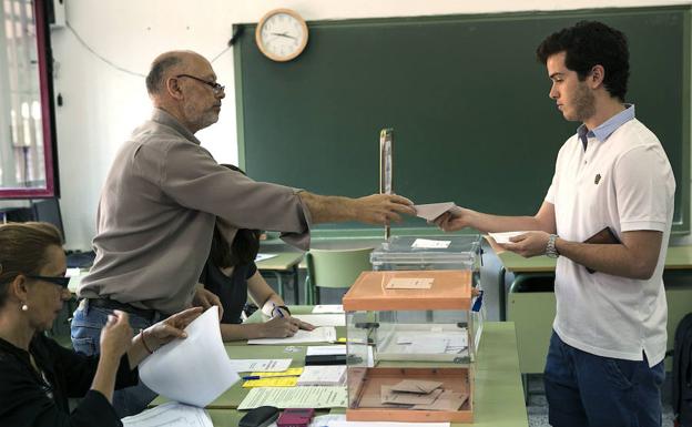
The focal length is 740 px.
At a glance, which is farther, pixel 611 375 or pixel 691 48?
pixel 691 48

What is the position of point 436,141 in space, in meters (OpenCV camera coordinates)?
(0.58, -0.46, 4.77)

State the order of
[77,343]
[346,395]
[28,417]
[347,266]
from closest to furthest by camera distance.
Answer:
[28,417] < [346,395] < [77,343] < [347,266]

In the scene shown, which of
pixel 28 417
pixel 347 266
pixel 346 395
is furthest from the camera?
pixel 347 266

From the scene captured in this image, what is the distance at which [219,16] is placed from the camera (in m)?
4.85

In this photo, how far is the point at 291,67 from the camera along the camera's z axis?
4.79m

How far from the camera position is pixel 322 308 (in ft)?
9.73

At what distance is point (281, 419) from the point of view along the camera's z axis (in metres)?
1.68

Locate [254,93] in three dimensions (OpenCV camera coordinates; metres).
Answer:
(-0.60, -0.78, 4.84)

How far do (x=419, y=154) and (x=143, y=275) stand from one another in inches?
116

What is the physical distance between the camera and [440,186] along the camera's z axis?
479 centimetres

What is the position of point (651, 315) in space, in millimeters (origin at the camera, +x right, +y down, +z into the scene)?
(843, 281, 2045)

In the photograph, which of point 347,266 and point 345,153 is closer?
point 347,266

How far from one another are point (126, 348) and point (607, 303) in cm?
128

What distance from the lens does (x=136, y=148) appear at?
2.08 m

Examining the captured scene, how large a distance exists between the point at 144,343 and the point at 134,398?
0.29 metres

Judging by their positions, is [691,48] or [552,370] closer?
[552,370]

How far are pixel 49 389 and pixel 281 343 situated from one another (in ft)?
3.04

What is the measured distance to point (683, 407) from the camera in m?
3.50

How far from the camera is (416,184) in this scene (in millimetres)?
4809

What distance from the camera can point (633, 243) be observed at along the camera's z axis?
1944 millimetres

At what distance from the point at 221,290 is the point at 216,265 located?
0.09 meters

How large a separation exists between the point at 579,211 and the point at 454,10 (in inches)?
113
